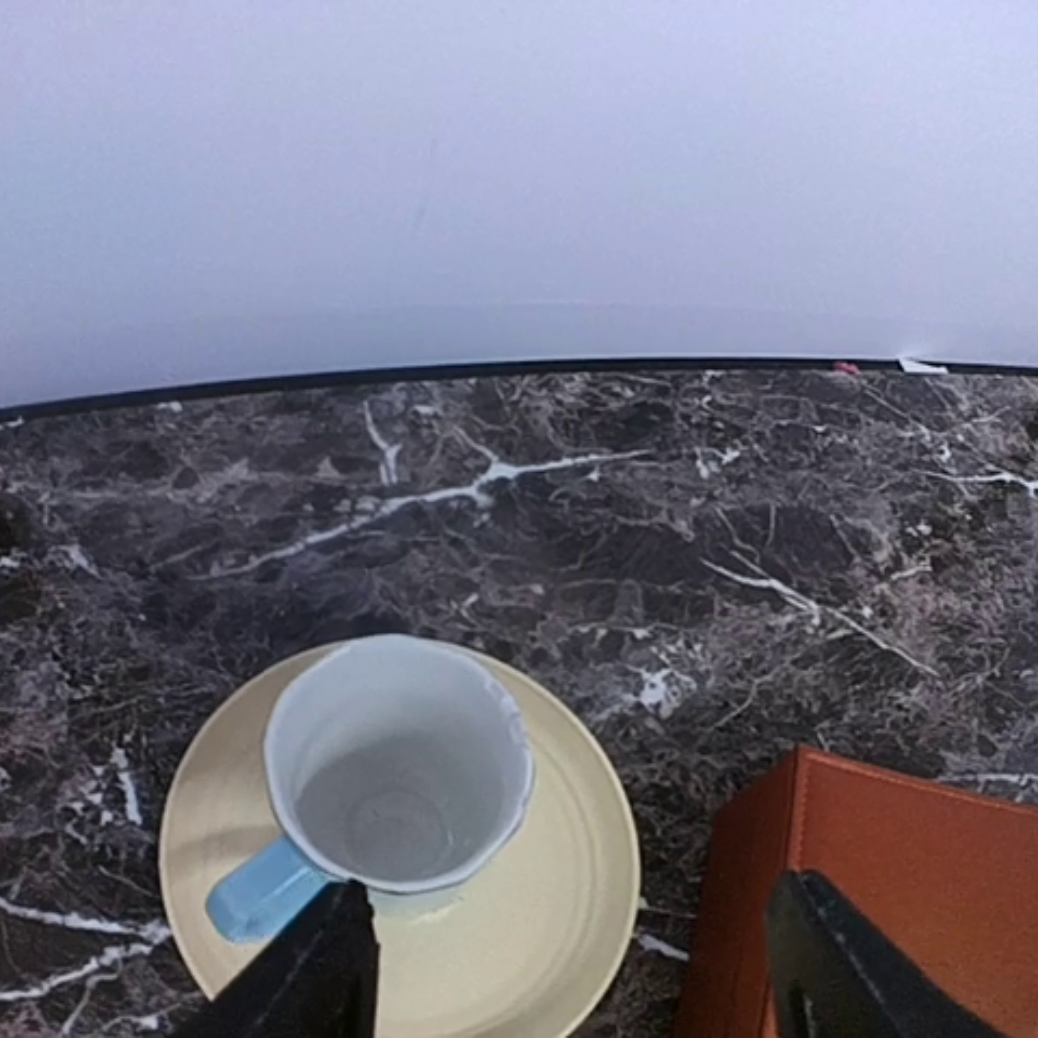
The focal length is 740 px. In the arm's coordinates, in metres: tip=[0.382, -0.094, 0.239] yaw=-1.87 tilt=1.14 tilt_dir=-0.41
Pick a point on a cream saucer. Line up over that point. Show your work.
Cream saucer: at (520, 956)
Going straight down, the gripper lands at: (445, 999)
Gap right in the image ≈ 0.030 m
Gap up in the image ≈ 0.021 m
Image right, in the arm's axes = (cos(yaw), sin(yaw)) = (cos(-1.87), sin(-1.87)) = (-0.295, -0.956)
Image up, in the arm's axes = (-sin(yaw), cos(yaw)) = (0.956, -0.295)
Move = gap right × image right + gap up × image up = 0.030 × (-0.295, -0.956) + 0.021 × (0.956, -0.295) = (0.011, -0.035) m
Target = tip + move = (0.382, -0.094) + (0.011, -0.035) = (0.393, -0.129) m
Distance to move = √(0.011² + (-0.035)²) = 0.037 m
Already lined up (within 0.02 m)? 0.037 ≥ 0.02, so no
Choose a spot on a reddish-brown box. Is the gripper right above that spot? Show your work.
Reddish-brown box: at (1030, 909)
Going straight down, the gripper lands at: (445, 999)
Gap right in the image ≈ 0.234 m
Gap up in the image ≈ 0.011 m
Image right, in the arm's axes = (cos(yaw), sin(yaw)) = (cos(-1.87), sin(-1.87)) = (-0.295, -0.956)
Image up, in the arm's axes = (-sin(yaw), cos(yaw)) = (0.956, -0.295)
Move = gap right × image right + gap up × image up = 0.234 × (-0.295, -0.956) + 0.011 × (0.956, -0.295) = (-0.059, -0.227) m
Target = tip + move = (0.382, -0.094) + (-0.059, -0.227) = (0.323, -0.321) m
Distance to move = √((-0.059)² + (-0.227)²) = 0.235 m
Lined up (within 0.02 m)? 0.235 ≥ 0.02, so no
